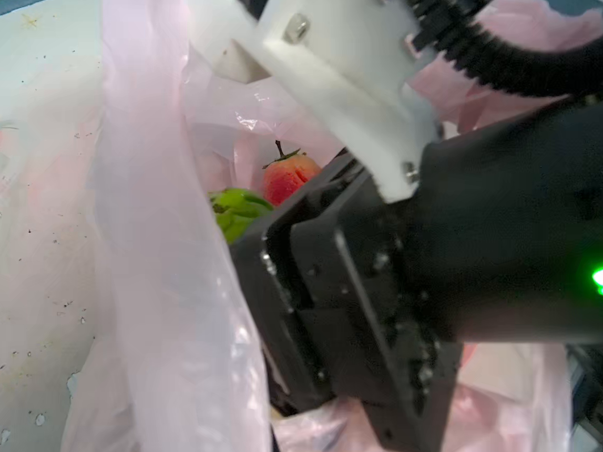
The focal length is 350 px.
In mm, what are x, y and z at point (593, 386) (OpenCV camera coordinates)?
(234, 122, 325)

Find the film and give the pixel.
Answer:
(151, 214)

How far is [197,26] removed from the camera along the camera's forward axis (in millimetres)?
86

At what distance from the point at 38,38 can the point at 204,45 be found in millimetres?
488

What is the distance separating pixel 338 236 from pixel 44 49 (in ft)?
1.680

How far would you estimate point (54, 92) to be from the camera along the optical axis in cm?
37.6

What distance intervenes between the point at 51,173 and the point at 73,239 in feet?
0.264

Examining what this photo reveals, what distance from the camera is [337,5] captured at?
0.264 feet

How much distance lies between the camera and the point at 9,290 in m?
0.267

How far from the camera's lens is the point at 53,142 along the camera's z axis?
1.131 ft

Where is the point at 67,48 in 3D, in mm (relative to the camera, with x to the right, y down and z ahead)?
(-300, -211, 414)

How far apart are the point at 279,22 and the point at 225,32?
0.045ft

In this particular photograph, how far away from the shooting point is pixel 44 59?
0.398 meters

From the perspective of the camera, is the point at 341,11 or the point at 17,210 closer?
the point at 341,11

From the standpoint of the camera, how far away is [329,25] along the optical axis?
0.082 meters

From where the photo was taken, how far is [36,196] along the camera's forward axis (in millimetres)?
312
